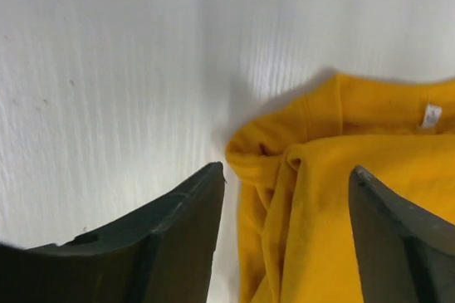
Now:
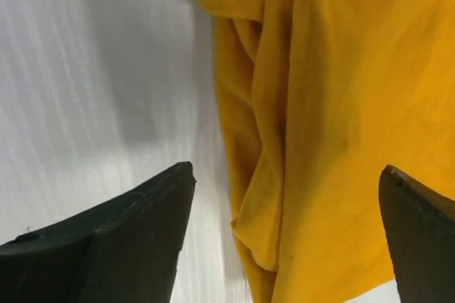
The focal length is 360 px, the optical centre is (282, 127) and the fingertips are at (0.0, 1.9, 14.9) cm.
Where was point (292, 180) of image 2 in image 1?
out of view
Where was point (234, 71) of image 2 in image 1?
[252, 213]
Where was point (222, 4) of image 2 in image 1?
[249, 177]
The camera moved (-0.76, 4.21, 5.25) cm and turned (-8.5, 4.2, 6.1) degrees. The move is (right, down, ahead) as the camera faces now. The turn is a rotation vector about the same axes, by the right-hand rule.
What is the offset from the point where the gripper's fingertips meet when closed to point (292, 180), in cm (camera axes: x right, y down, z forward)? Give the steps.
In image 1: out of view, so can't triangulate
Depth ≈ 15.9 cm
Right of the camera = (x - centre x) · depth / focal length = (292 - 282) · 15.9 / 360 = 0.4 cm
Down from the camera = (y - centre y) · depth / focal length = (180 - 127) · 15.9 / 360 = 2.3 cm
From the fingertips = (right, down, depth) - fingertips = (0.4, 2.3, 15.9) - (0.0, 1.9, 14.9) = (0.4, 0.4, 1.0) cm
Between the fingers? maybe
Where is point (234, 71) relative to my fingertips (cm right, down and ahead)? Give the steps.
In image 1: (252, 213)
Lens distortion: small
Corrected for the turn = (252, 213) rotated by (8.5, -4.2, -6.1) degrees = (233, 163)
Parallax in y = 163 - 71 = 92 px
Pixels from centre = 163 - 127 = 36 px
Depth = (focal length · move down - pixels from centre · move ahead) / parallax = (360 · 4.21 - 36 · 5.25) / 92 = (1515.6 - 189) / 92 = 1326.6 / 92 = 14.4 cm
Right of the camera = (x - centre x) · depth / focal length = (234 - 282) · 14.4 / 360 = -1.9 cm
Down from the camera = (y - centre y) · depth / focal length = (71 - 127) · 14.4 / 360 = -2.2 cm
From the fingertips = (right, down, depth) - fingertips = (-1.9, -2.2, 14.4) - (0.0, 1.9, 14.9) = (-1.9, -4.1, -0.5) cm
Between the fingers? no
